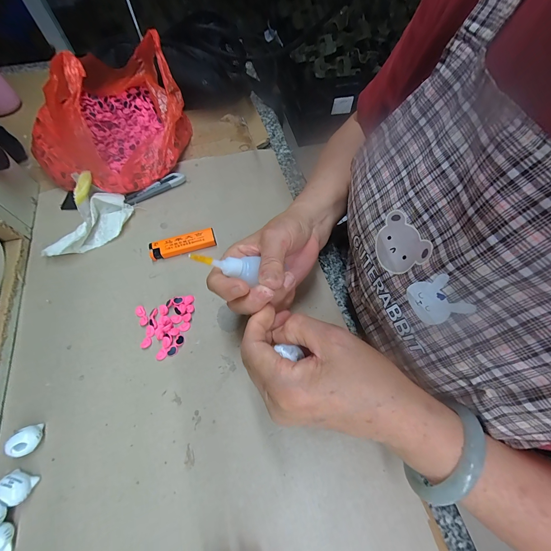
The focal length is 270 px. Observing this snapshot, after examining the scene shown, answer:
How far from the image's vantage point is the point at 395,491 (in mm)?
227

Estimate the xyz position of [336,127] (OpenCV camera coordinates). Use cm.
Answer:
(34.5, -84.2, 151.3)

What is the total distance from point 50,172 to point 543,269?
525mm

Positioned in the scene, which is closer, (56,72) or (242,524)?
(242,524)

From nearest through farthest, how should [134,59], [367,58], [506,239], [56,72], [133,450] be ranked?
[506,239], [133,450], [56,72], [134,59], [367,58]

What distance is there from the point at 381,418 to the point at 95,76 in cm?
55.2

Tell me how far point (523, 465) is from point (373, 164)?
0.793 ft

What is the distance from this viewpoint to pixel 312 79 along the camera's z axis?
1.34 m

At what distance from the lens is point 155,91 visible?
14.43 inches

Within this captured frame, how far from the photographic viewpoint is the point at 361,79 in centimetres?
141.8

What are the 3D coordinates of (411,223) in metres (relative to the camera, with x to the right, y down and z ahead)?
(0.103, -0.040, 0.203)

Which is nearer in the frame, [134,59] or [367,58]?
[134,59]

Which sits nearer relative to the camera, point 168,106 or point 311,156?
point 168,106

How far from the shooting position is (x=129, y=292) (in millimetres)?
317

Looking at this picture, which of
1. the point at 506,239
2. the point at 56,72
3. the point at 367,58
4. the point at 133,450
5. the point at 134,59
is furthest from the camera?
the point at 367,58

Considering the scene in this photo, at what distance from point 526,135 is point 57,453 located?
42.1cm

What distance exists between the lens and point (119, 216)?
0.35 m

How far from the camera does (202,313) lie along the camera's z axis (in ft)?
1.01

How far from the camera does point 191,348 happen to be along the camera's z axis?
28.6 centimetres

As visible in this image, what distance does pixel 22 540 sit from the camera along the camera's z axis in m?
0.22

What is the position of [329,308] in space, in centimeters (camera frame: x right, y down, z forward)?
(6.4, 3.9, 31.5)

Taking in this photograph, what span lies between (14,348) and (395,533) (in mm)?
410

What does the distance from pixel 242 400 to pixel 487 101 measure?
294 mm
